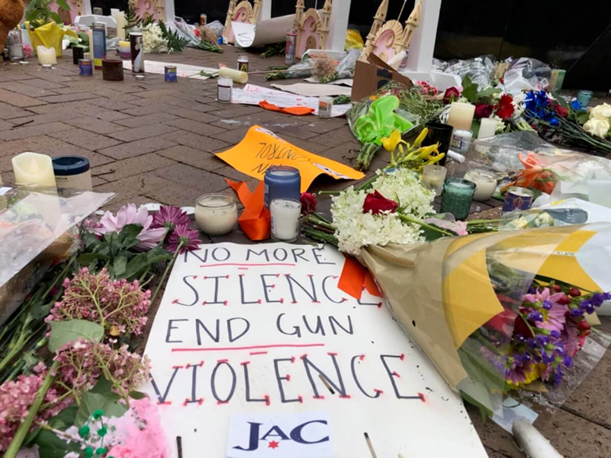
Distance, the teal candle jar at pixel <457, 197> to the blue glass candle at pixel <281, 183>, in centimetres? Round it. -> 36 cm
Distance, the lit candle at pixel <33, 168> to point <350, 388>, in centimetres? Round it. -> 62 cm
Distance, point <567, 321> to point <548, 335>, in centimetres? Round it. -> 5 cm
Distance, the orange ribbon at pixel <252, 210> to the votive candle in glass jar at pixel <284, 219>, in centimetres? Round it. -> 8 cm
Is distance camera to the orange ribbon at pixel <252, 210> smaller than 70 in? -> Yes
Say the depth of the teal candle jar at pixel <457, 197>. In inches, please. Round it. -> 56 in
